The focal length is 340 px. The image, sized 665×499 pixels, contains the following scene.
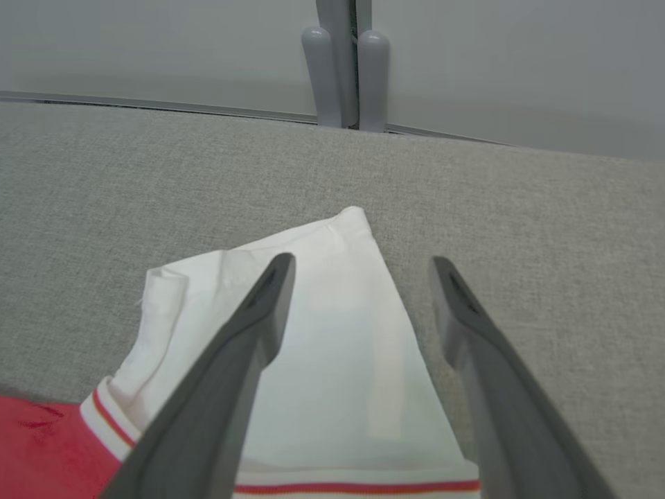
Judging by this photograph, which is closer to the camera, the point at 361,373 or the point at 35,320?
the point at 361,373

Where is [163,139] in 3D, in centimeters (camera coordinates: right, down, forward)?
(-10.7, -7.0, 22.3)

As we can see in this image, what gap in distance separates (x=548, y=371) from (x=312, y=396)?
4.03 inches

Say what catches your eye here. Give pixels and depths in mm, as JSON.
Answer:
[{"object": "pale wall", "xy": [546, 69], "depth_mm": 374}]

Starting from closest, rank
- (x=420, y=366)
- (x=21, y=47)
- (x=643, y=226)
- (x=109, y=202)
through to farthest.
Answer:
(x=420, y=366)
(x=643, y=226)
(x=109, y=202)
(x=21, y=47)

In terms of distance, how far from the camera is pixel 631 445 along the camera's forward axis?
125mm

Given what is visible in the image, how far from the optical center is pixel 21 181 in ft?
0.699

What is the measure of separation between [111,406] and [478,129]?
527 millimetres

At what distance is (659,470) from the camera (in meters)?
0.121

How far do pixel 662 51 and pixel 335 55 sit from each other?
37.1 cm

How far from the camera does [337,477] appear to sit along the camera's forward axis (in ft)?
0.430

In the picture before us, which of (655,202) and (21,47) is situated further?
(21,47)

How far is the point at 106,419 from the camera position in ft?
0.449

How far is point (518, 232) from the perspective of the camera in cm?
16.9

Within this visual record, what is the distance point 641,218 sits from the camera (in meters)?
0.168

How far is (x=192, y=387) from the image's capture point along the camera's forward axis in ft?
0.219

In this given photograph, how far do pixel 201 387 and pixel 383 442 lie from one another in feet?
0.316

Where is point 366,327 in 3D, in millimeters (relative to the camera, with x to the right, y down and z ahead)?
(15, 35, 152)
